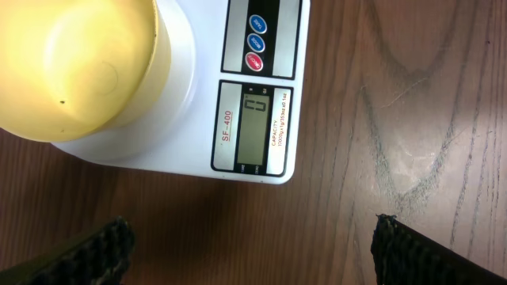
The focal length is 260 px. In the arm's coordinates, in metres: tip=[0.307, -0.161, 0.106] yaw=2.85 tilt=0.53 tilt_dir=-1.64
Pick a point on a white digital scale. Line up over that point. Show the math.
White digital scale: pixel (215, 131)
Where the gripper would land: (271, 192)
Gap right in the picture ≈ -0.040 m
Gap up in the picture ≈ 0.047 m
Picture right, in the arm's axes = (cos(yaw), sin(yaw)) = (cos(2.85), sin(2.85)) = (-0.958, 0.287)
Picture up, in the arm's axes = (-sin(yaw), cos(yaw)) = (-0.287, -0.958)
Move = gap right × picture right + gap up × picture up = -0.040 × (-0.958, 0.287) + 0.047 × (-0.287, -0.958) = (0.025, -0.057) m
Target = tip + move = (0.307, -0.161) + (0.025, -0.057) = (0.332, -0.218) m
Distance to move = √(0.025² + (-0.057)²) = 0.062 m
Lined up to begin with (within 0.02 m)? 0.062 ≥ 0.02, so no
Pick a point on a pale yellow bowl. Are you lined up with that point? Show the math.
Pale yellow bowl: pixel (85, 47)
Where the gripper would land: (271, 192)
Gap right in the picture ≈ -0.132 m
Gap up in the picture ≈ 0.106 m
Picture right, in the arm's axes = (cos(yaw), sin(yaw)) = (cos(2.85), sin(2.85)) = (-0.958, 0.287)
Picture up, in the arm's axes = (-sin(yaw), cos(yaw)) = (-0.287, -0.958)
Move = gap right × picture right + gap up × picture up = -0.132 × (-0.958, 0.287) + 0.106 × (-0.287, -0.958) = (0.096, -0.139) m
Target = tip + move = (0.307, -0.161) + (0.096, -0.139) = (0.403, -0.300) m
Distance to move = √(0.096² + (-0.139)²) = 0.169 m
Lined up (within 0.02 m)? 0.169 ≥ 0.02, so no
